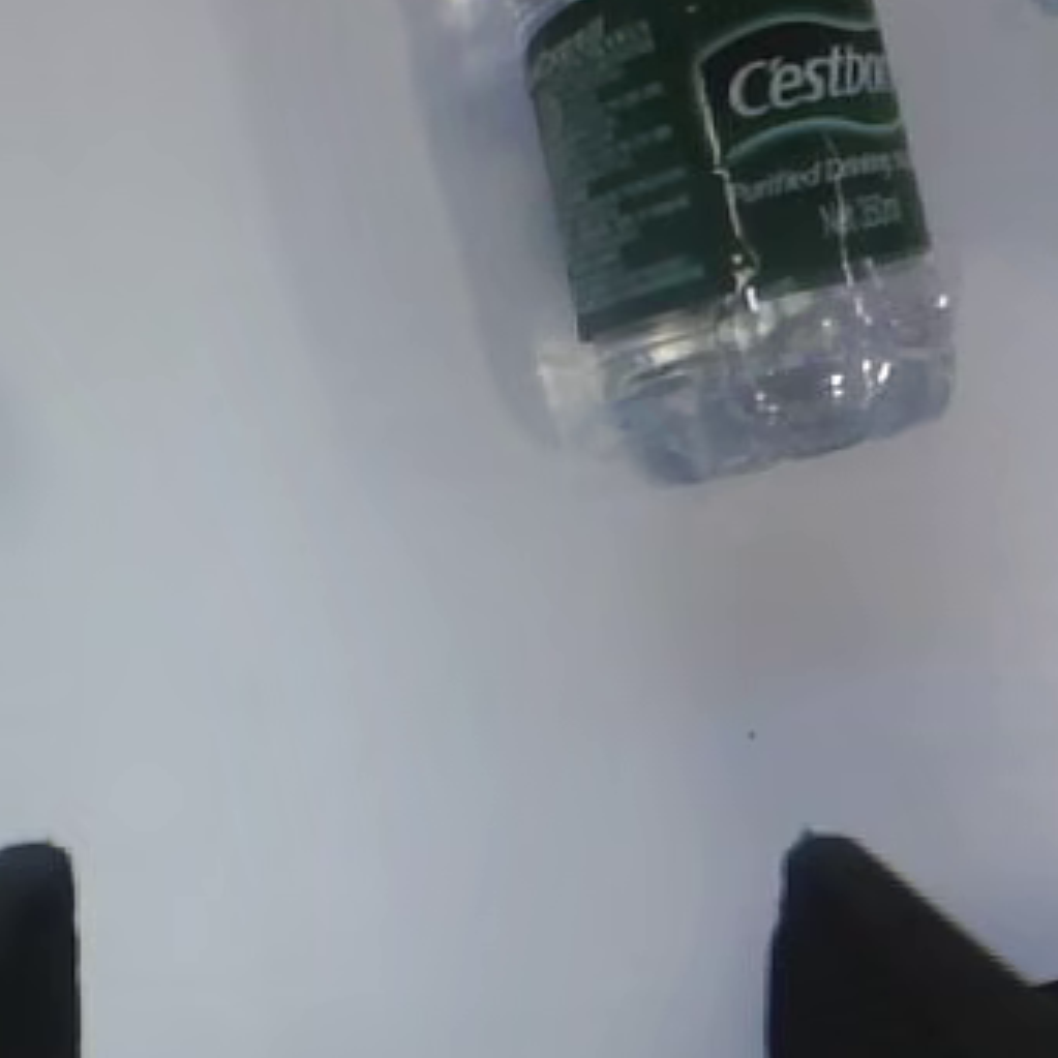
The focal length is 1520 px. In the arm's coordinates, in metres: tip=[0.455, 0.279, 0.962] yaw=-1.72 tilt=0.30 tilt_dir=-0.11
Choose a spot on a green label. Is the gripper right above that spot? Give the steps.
Green label: at (721, 119)
Spot straight below the gripper: (423, 644)
Error right in the picture ≈ 0.046 m
Error up in the picture ≈ 0.091 m
Picture right, in the arm's axes = (cos(yaw), sin(yaw)) = (cos(-1.72), sin(-1.72)) = (-0.149, -0.989)
Picture up, in the arm's axes = (-sin(yaw), cos(yaw)) = (0.989, -0.149)
Move = error right * picture right + error up * picture up = 0.046 * (-0.149, -0.989) + 0.091 * (0.989, -0.149) = (0.083, -0.059) m
New position = tip + move = (0.455, 0.279) + (0.083, -0.059) = (0.538, 0.220) m
Length of the move = sqrt(0.083^2 + (-0.059)^2) = 0.102 m
Lined up (within 0.02 m)? 0.102 >= 0.02, so no
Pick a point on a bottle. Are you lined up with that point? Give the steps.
Bottle: at (761, 305)
Spot straight below the gripper: (423, 644)
Error right in the picture ≈ 0.053 m
Error up in the picture ≈ 0.063 m
Picture right, in the arm's axes = (cos(yaw), sin(yaw)) = (cos(-1.72), sin(-1.72)) = (-0.149, -0.989)
Picture up, in the arm's axes = (-sin(yaw), cos(yaw)) = (0.989, -0.149)
Move = error right * picture right + error up * picture up = 0.053 * (-0.149, -0.989) + 0.063 * (0.989, -0.149) = (0.054, -0.062) m
New position = tip + move = (0.455, 0.279) + (0.054, -0.062) = (0.509, 0.217) m
Length of the move = sqrt(0.054^2 + (-0.062)^2) = 0.082 m
Lined up (within 0.02 m)? 0.082 >= 0.02, so no
